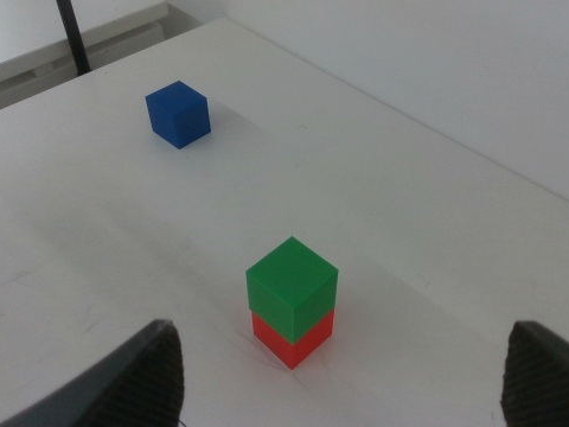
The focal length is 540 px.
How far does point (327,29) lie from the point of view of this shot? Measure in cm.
Depth: 73.3 centimetres.
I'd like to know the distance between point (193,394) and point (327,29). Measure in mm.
Roughly 509 millimetres.
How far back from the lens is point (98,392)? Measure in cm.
About 8.5 centimetres from the camera.
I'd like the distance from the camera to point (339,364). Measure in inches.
Maybe 18.5 inches.
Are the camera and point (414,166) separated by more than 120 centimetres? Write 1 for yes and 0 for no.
0
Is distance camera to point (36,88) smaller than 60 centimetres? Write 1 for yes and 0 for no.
0
